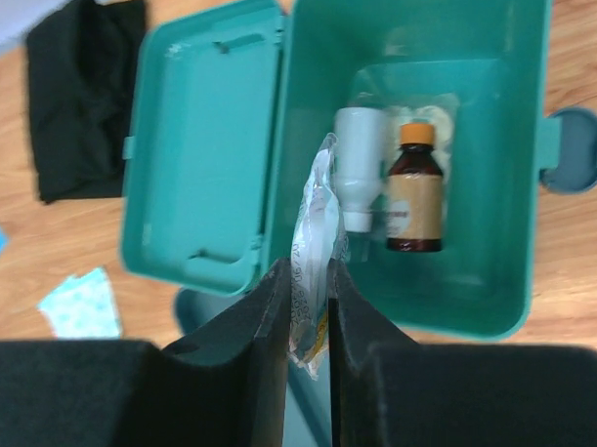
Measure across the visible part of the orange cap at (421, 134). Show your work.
Actual span ≈ 2.5 cm
Edges: (401, 134), (434, 134)
Span in pixels = 434 - 401 = 33 px
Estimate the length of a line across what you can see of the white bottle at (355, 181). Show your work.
Actual span ≈ 9.9 cm
Edges: (352, 232), (361, 107)
Span in pixels = √((361 - 352)² + (232 - 107)²) = 125 px
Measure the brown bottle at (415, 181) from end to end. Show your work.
Actual span ≈ 9.8 cm
Edges: (413, 251), (417, 123)
Span in pixels = √((417 - 413)² + (251 - 123)²) = 128 px
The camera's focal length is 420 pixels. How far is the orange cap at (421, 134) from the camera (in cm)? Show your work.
Depth = focal length × actual span / span in pixels = 420 × 2.5 / 33 = 31.8 cm
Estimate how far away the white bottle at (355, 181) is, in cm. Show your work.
Depth = focal length × actual span / span in pixels = 420 × 9.9 / 125 = 33.3 cm
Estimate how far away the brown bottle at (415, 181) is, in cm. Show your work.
Depth = focal length × actual span / span in pixels = 420 × 9.8 / 128 = 32.2 cm
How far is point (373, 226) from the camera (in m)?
0.367
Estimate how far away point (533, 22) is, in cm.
24.9
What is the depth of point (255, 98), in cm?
32.2
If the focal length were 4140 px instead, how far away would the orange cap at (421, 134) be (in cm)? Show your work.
Depth = focal length × actual span / span in pixels = 4140 × 2.5 / 33 = 313.6 cm
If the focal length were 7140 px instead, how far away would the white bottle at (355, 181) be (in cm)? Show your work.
Depth = focal length × actual span / span in pixels = 7140 × 9.9 / 125 = 565.5 cm
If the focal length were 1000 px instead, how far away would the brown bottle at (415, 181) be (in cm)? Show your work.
Depth = focal length × actual span / span in pixels = 1000 × 9.8 / 128 = 76.6 cm
